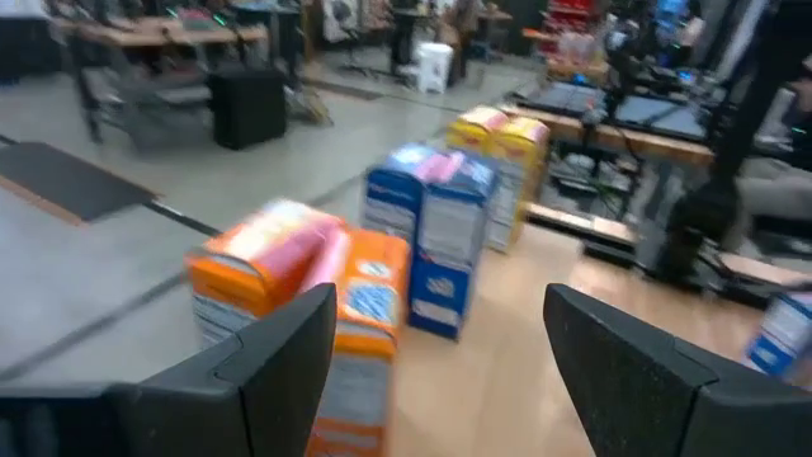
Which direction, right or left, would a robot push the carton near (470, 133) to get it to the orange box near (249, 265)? Left
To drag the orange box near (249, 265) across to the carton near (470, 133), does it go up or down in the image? Up
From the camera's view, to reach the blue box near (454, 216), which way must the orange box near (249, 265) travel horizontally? Right
